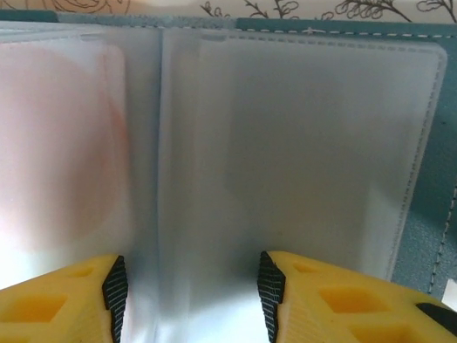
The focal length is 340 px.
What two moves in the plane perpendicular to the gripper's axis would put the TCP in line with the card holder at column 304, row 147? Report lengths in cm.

right: 2.8 and up: 3.4

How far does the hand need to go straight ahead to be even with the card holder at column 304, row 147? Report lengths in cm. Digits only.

0.7

